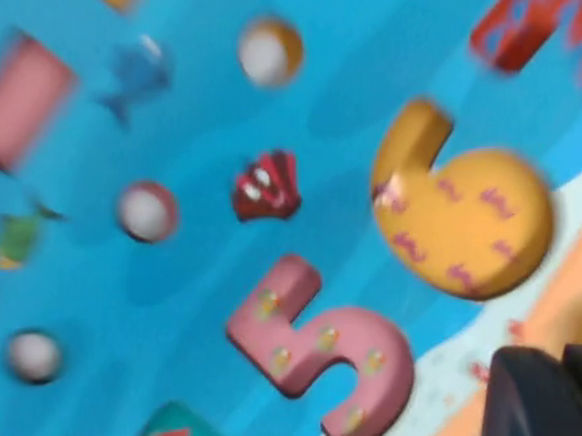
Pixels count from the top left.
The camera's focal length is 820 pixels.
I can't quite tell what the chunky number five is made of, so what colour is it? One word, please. Pink
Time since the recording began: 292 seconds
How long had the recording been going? 292 seconds
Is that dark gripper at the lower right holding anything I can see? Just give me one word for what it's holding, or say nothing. Nothing
Work out how far the board seen at (141, 313) is from the camera's viewpoint. (in inches) 6
What's the distance to pixel (384, 312) from the camera position (inches)? 6
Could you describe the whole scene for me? A blue, sea-themed surface is covered with colourful numbers and small decorations, including a pink 5, a yellow-orange 6, a red shell-like shape and several pearl-like balls. Part of a red shape shows at the top right, and the outer areas are blurry. A dark gripper part reaches in at the lower right, near a pale and peach-coloured area.
From this vantage point, how far off is pixel (115, 132) (inches)? 6
